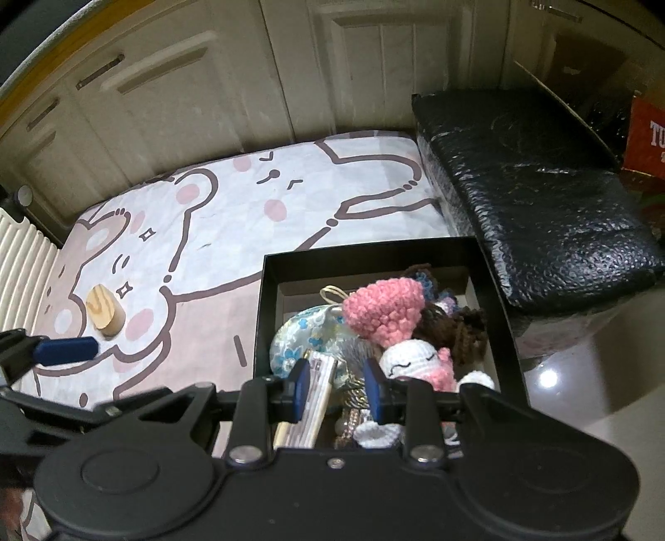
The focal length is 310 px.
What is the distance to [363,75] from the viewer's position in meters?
0.378

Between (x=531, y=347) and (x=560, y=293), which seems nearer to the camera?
(x=560, y=293)

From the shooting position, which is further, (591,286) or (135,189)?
(135,189)

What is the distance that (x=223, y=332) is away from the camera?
1.025ft

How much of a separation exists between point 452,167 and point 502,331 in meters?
0.188

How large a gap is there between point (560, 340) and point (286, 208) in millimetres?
388

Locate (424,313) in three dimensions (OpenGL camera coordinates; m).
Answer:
(0.065, -0.019, -0.231)

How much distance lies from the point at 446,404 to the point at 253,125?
1.624 feet

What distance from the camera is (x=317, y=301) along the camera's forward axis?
0.314 meters

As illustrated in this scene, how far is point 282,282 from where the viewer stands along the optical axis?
0.298 metres

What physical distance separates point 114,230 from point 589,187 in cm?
71.4

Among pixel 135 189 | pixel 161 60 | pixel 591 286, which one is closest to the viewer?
pixel 591 286

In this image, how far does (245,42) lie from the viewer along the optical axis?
0.311 metres

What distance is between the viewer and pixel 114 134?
38.9 cm

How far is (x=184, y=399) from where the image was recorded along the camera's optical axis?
0.080 metres

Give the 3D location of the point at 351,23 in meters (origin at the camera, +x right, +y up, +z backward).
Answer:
(0.017, 0.355, -0.302)

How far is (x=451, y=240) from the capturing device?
0.875 feet

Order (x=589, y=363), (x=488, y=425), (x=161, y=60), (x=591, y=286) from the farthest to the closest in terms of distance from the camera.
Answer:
(x=589, y=363), (x=161, y=60), (x=591, y=286), (x=488, y=425)

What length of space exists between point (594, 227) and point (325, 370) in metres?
0.297

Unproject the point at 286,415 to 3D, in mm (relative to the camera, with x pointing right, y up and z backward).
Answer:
(-17, -41, -93)

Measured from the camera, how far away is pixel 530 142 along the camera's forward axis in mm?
296

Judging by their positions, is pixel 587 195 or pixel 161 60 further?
pixel 161 60

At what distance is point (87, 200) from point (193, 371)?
534 mm
